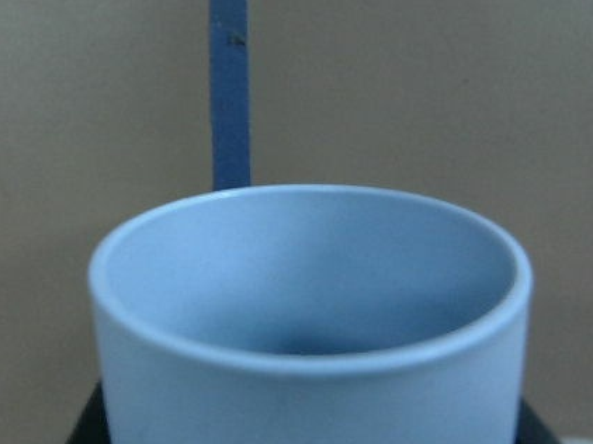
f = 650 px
<question>How far is it from the fingertips to the cup? In cm, please. Digits only.</question>
<answer>1.4</answer>
